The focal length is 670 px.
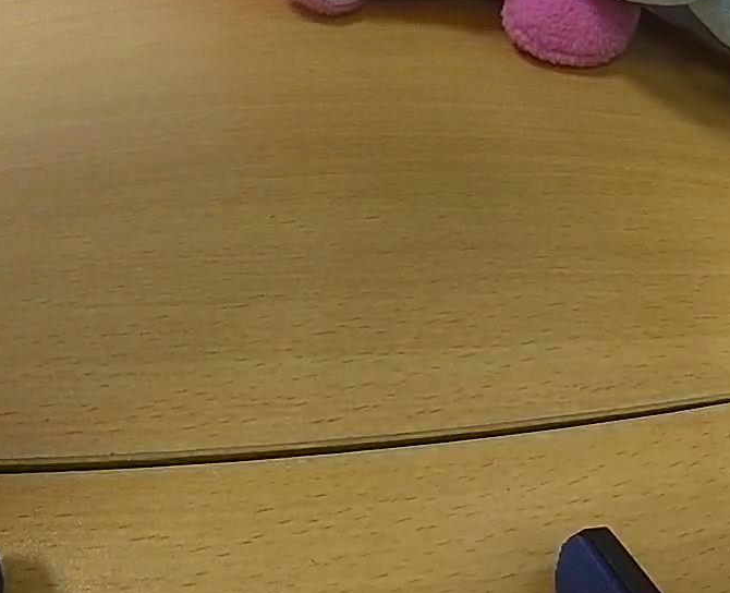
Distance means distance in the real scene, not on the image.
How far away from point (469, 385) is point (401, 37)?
145mm

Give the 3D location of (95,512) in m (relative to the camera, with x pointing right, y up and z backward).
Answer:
(-0.052, -0.043, -0.119)

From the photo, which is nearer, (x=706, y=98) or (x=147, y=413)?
(x=147, y=413)

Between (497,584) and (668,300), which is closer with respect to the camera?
(497,584)

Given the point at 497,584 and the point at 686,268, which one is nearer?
the point at 497,584

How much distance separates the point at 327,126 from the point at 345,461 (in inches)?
4.17

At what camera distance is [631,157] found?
7.84 inches

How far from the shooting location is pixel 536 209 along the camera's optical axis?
18.0cm

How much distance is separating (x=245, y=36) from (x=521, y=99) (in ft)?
0.330

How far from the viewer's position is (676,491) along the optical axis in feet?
0.429

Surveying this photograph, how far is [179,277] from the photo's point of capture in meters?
0.156

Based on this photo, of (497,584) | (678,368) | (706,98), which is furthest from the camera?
(706,98)

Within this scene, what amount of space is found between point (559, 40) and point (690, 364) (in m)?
0.130

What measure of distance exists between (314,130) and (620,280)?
9.7 centimetres

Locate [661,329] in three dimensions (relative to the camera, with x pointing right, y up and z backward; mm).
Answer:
(75, -7, -157)

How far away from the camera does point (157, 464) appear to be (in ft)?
0.413

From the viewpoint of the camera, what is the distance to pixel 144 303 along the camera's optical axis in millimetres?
150

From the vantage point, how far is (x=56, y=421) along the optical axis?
13.0cm

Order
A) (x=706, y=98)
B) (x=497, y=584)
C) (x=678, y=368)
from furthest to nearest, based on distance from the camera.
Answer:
(x=706, y=98) > (x=678, y=368) > (x=497, y=584)

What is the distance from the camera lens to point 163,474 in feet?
0.411

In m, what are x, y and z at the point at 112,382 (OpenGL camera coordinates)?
(-0.055, -0.018, -0.137)

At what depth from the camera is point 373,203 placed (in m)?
0.176

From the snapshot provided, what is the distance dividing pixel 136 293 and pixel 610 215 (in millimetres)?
130
